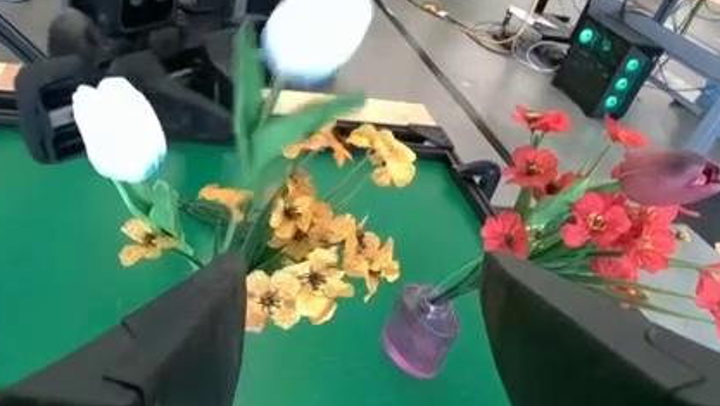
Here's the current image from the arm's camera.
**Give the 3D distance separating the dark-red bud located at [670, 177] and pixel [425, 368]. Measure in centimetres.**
Approximately 31.1 cm

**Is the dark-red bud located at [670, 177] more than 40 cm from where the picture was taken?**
Nope

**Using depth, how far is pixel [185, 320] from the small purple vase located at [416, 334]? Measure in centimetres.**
Approximately 48.3 cm

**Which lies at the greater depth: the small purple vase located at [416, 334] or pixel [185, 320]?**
The small purple vase located at [416, 334]

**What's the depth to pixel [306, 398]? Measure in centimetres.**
Approximately 51.2 cm

